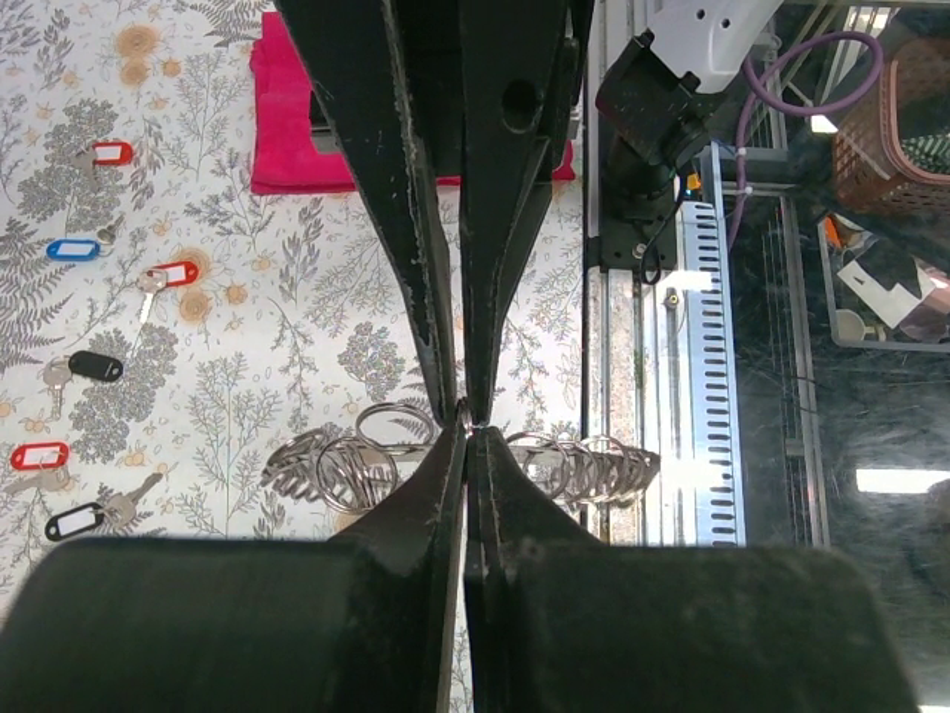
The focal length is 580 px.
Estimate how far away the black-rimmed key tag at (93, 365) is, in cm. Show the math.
True span ~ 4.9 cm
Edge pixels: (70, 359), (122, 373)
Span in pixels = sqrt((122 - 70)**2 + (373 - 359)**2) = 54 px
Distance from the camera = focal length * true span / span in pixels = 580 * 4.9 / 54 = 52.6 cm
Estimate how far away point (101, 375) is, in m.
0.506
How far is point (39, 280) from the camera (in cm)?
53.5
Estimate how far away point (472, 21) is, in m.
0.104
